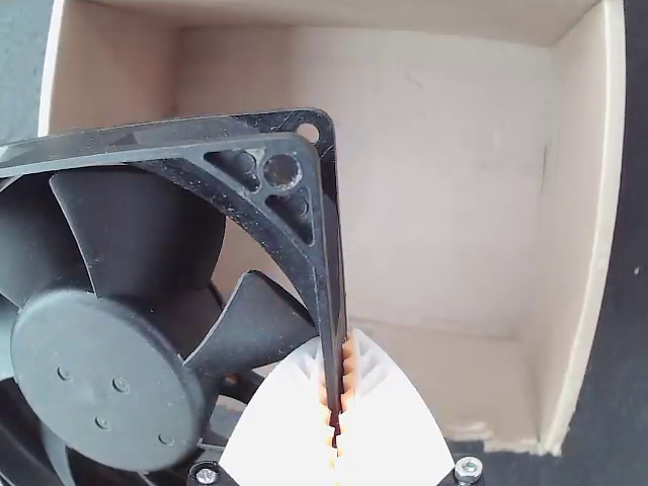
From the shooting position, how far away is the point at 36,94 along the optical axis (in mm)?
270

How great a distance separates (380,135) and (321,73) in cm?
3.7

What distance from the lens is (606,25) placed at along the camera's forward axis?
0.385 feet

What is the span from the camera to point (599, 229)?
0.130 m

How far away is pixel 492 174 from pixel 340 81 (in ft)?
0.244

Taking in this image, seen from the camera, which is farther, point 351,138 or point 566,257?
point 351,138

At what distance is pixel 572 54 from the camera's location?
0.537 ft

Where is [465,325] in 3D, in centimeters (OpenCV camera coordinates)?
(5.7, 3.0, 23.2)

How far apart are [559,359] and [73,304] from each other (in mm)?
136

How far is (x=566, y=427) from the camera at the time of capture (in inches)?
5.63

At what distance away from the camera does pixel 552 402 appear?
151 mm

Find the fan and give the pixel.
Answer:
[153,324]

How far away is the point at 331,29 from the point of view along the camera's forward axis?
0.223 metres

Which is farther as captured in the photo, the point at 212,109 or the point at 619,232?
the point at 212,109

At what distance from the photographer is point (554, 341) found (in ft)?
0.544

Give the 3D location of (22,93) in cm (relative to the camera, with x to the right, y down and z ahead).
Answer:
(-18.6, -9.7, 27.3)

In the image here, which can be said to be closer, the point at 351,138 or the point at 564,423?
the point at 564,423

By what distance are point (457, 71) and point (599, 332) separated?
12.9cm
